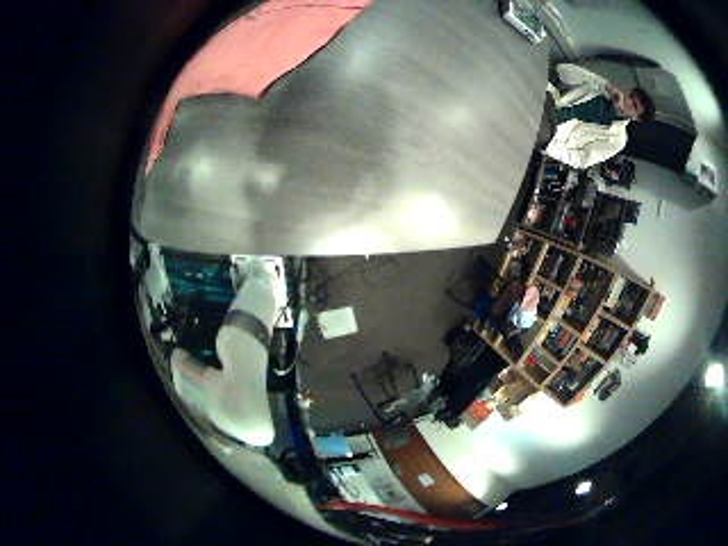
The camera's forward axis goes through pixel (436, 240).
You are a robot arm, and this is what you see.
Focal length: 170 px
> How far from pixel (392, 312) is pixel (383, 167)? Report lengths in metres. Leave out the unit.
1.341
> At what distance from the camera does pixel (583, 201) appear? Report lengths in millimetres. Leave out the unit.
1514
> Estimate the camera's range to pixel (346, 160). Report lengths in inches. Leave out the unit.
8.7
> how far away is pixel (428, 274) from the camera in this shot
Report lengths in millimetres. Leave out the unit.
1421
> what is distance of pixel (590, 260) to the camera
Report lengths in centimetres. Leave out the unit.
119.7
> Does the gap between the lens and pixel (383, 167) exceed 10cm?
Yes
